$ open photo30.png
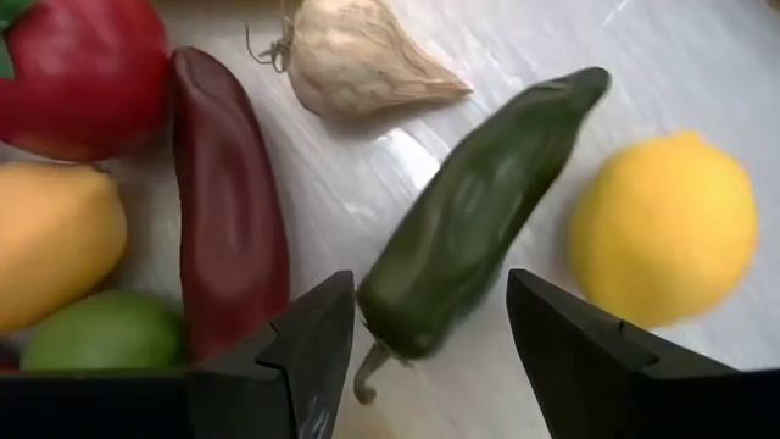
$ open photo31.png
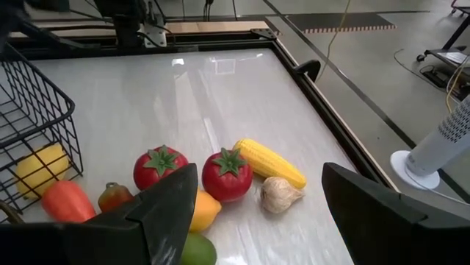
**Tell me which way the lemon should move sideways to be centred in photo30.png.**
Left.

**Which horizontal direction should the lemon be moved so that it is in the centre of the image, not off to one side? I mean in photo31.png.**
Right.

